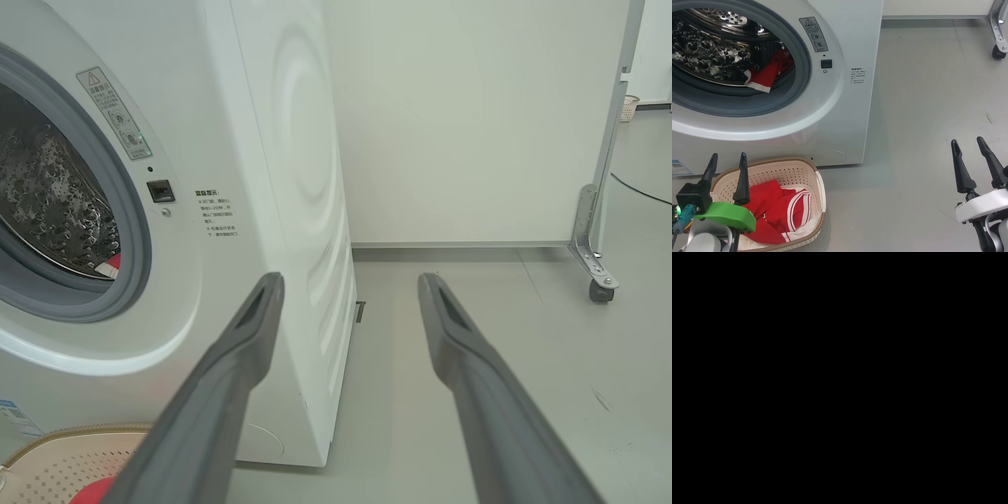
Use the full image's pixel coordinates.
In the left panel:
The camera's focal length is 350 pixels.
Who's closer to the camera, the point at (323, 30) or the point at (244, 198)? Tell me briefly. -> Going with the point at (244, 198).
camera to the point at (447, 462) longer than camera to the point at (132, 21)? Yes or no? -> Yes.
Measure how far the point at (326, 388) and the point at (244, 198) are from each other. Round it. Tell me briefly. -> Estimated: 0.35 m.
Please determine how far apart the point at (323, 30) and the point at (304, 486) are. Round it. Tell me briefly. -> approx 0.74 m
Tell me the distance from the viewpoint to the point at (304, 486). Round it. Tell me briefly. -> Roughly 0.51 m from the viewpoint.
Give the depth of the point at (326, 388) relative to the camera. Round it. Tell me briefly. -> Approximately 0.52 m.
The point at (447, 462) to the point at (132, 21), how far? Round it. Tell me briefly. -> My estimate is 0.64 m.
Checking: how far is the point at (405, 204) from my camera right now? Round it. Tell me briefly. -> The point at (405, 204) sits about 0.93 m away.
